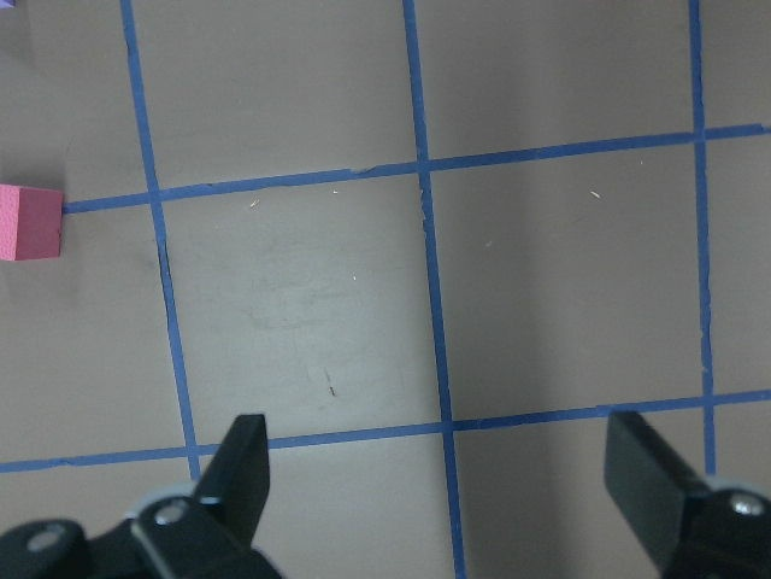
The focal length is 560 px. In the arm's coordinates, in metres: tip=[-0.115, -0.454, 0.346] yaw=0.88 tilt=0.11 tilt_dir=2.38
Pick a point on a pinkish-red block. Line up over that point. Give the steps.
Pinkish-red block: pixel (30, 211)
Spot straight below the gripper: (414, 291)
Gap right in the image: about -0.316 m
Gap up in the image: about 0.076 m
Image right, in the arm's axes = (cos(yaw), sin(yaw)) = (cos(0.88), sin(0.88)) = (0.637, 0.771)
Image up, in the arm's axes = (-sin(yaw), cos(yaw)) = (-0.771, 0.637)
Move = gap right * image right + gap up * image up = -0.316 * (0.637, 0.771) + 0.076 * (-0.771, 0.637) = (-0.260, -0.195) m
Target = tip + move = (-0.115, -0.454) + (-0.260, -0.195) = (-0.375, -0.649) m
Length of the move = sqrt((-0.260)^2 + (-0.195)^2) = 0.325 m
Lined up already (within 0.02 m)? 0.325 >= 0.02, so no
